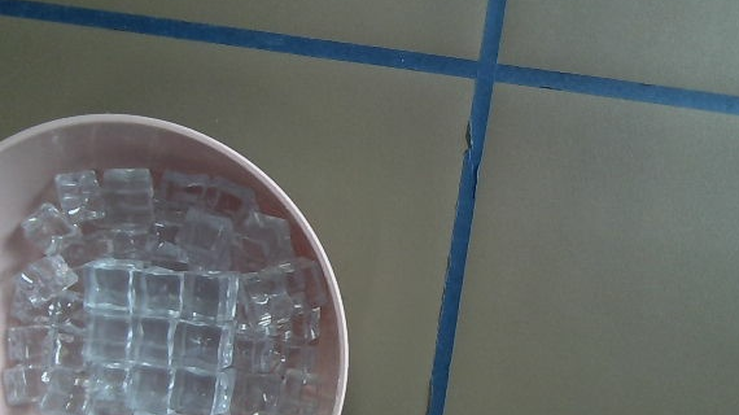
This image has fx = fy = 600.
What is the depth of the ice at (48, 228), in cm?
31.4
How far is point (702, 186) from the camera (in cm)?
34.0
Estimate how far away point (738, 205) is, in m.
0.340
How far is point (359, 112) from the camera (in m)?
0.342
